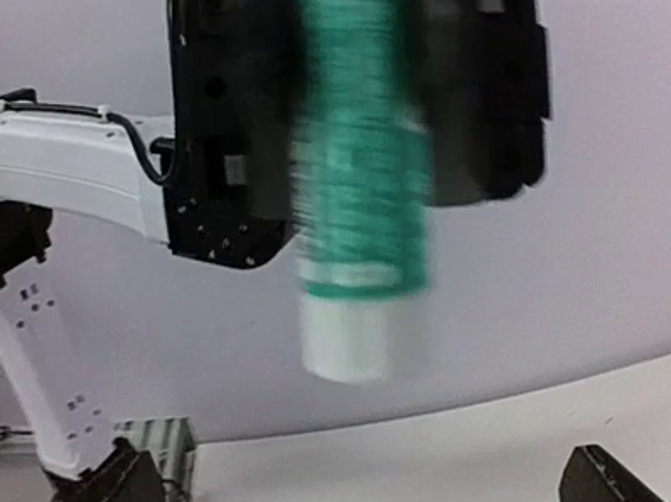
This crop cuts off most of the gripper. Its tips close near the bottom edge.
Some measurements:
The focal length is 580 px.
**what in-plane offset gets the end effector aligned with the green printed label at 361,137 in the wrist cam view**
0.0 cm right / 6.0 cm up

**In the direction the gripper is pointing, how far off is the green printed label at 361,137?**
1.2 cm

